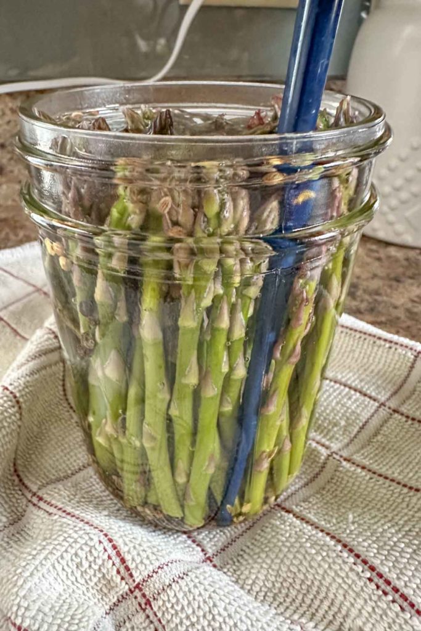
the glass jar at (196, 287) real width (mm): 82
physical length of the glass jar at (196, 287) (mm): 121
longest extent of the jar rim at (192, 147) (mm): 98
